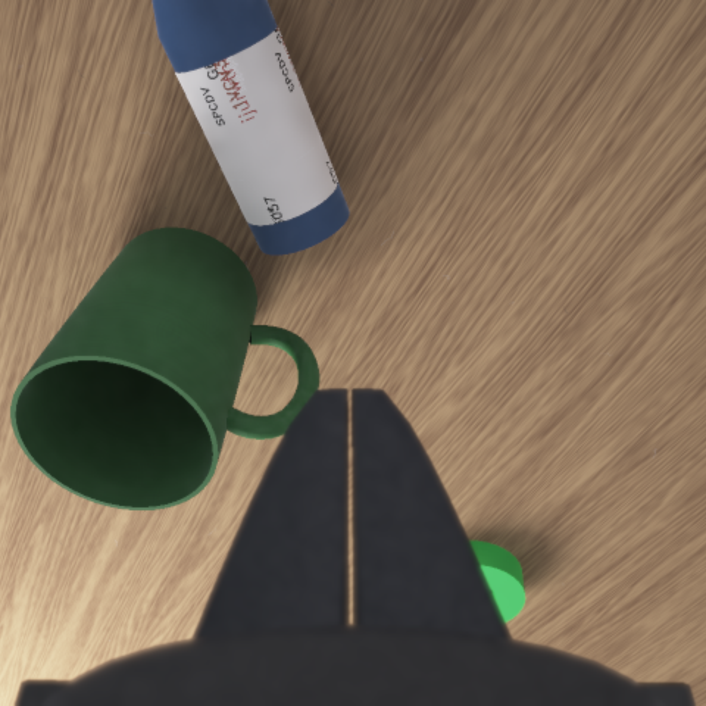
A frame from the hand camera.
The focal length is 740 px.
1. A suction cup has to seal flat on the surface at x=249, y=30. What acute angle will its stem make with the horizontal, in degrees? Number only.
43
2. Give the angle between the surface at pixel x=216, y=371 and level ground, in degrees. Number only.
88
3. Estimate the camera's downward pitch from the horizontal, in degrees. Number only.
53
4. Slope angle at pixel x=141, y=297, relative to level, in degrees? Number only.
88
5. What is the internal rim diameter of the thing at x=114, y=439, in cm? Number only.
8
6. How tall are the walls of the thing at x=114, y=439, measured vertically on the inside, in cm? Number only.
11
